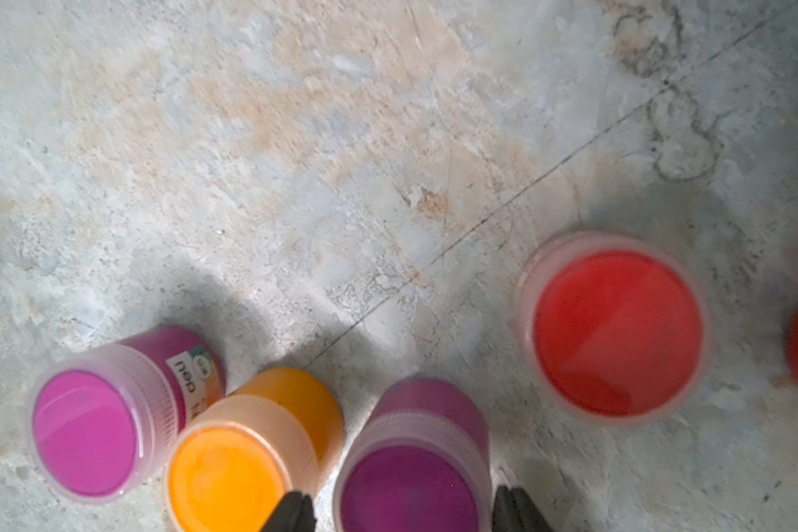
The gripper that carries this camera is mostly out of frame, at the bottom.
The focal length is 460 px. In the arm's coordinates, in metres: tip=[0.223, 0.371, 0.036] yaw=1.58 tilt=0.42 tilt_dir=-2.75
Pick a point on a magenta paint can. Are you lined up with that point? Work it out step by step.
Magenta paint can: pixel (412, 498)
Where the gripper would land: (395, 515)
Error right in the picture ≈ 0.003 m
Error up in the picture ≈ 0.005 m
Picture right, in the arm's axes = (cos(yaw), sin(yaw)) = (cos(1.58), sin(1.58)) = (-0.009, 1.000)
Picture up, in the arm's axes = (-sin(yaw), cos(yaw)) = (-1.000, -0.009)
Move = error right × picture right + error up × picture up = 0.003 × (-0.009, 1.000) + 0.005 × (-1.000, -0.009) = (-0.005, 0.003) m
Goal = tip + move = (0.223, 0.371) + (-0.005, 0.003) = (0.218, 0.374) m
Distance to move = √((-0.005)² + 0.003²) = 0.006 m
Lined up (within 0.02 m)? 0.006 < 0.02, so yes
